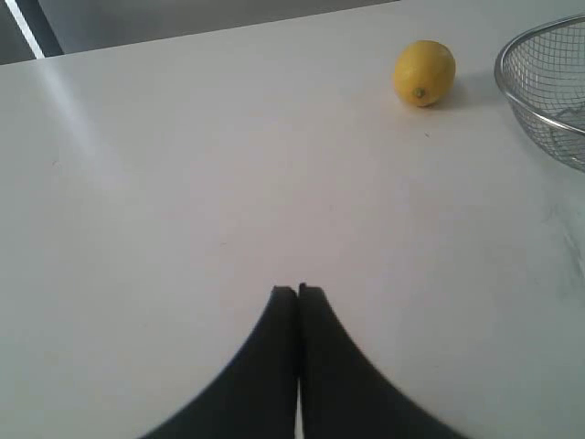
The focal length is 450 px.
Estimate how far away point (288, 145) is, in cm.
41.9
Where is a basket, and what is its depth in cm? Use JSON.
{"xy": [553, 82], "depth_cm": 40.2}
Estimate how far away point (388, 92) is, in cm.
46.9
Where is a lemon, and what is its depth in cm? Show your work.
Location: (424, 73)
Edges: (418, 106), (430, 40)
Apparent size = sqrt((430 - 418)^2 + (106 - 40)^2) = 67 px
Physical size: about 6.0 cm
Distance from the camera = focal length * physical size / apparent size = 450 * 6.0 / 67 = 40.3 cm
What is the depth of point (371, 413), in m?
0.065
